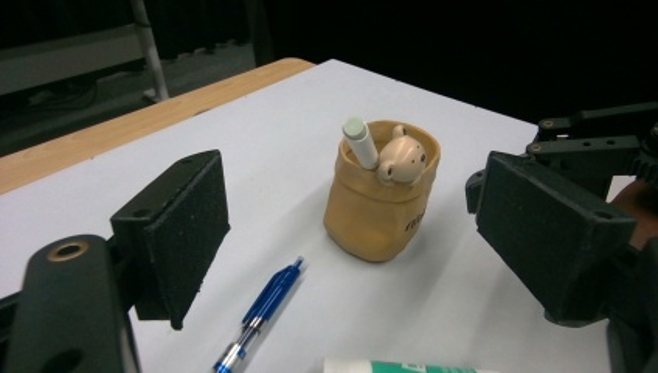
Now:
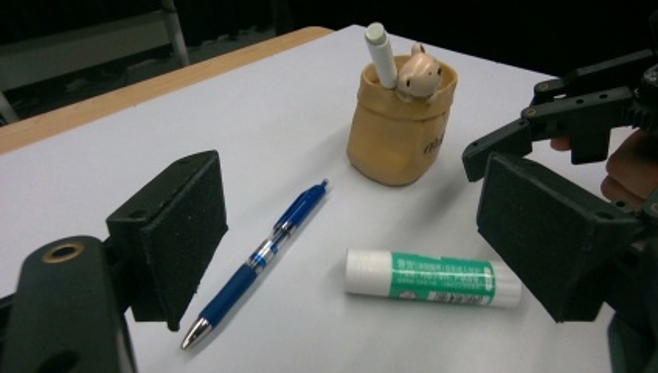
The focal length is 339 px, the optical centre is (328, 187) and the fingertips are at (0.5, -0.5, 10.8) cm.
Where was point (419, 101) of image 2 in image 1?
[401, 185]
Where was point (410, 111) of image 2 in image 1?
[391, 193]
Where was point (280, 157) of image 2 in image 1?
[251, 225]
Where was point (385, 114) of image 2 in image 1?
[365, 194]
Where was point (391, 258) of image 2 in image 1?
[371, 369]
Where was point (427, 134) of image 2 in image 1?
[409, 213]
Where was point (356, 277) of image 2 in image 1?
out of view
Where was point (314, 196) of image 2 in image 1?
[287, 280]
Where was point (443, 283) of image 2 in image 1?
out of view
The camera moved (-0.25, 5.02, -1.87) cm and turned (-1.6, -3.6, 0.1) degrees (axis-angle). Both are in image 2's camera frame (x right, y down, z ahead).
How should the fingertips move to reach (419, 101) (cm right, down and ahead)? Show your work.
Same point in image 1: (401, 185)
Lens distortion: small
With the camera's turn undone = (401, 185) rotated by (1.6, 3.6, -0.1) degrees = (424, 175)
Parallax in y = 175 - 101 = 74 px
Pixels from centre = 175 - 187 = -12 px
Depth = (focal length × move down - pixels from centre × move ahead) / parallax = (339 × 5.02 - (-12) × (-1.87)) / 74 = (1701.78 - 22.44) / 74 = 1679.34 / 74 = 22.7 cm
Right of the camera = (x - centre x) × depth / focal length = (419 - 328) × 22.7 / 339 = 6.1 cm
Down from the camera = (y - centre y) × depth / focal length = (101 - 187) × 22.7 / 339 = -5.8 cm
Offset = (right, down, depth) - fingertips = (6.1, -5.8, 22.7) - (0.5, -0.5, 10.8) = (5.6, -5.3, 11.9) cm
Between the fingers? no
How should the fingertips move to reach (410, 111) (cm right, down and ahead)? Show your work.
Same point in image 1: (391, 193)
Lens distortion: small
With the camera's turn undone = (391, 193) rotated by (1.6, 3.6, -0.1) degrees = (413, 183)
Parallax in y = 183 - 111 = 72 px
Pixels from centre = 183 - 187 = -4 px
Depth = (focal length × move down - pixels from centre × move ahead) / parallax = (339 × 5.02 - (-4) × (-1.87)) / 72 = (1701.78 - 7.48) / 72 = 1694.3 / 72 = 23.5 cm
Right of the camera = (x - centre x) × depth / focal length = (410 - 328) × 23.5 / 339 = 5.7 cm
Down from the camera = (y - centre y) × depth / focal length = (111 - 187) × 23.5 / 339 = -5.3 cm
Offset = (right, down, depth) - fingertips = (5.7, -5.3, 23.5) - (0.5, -0.5, 10.8) = (5.2, -4.8, 12.7) cm
Between the fingers? no
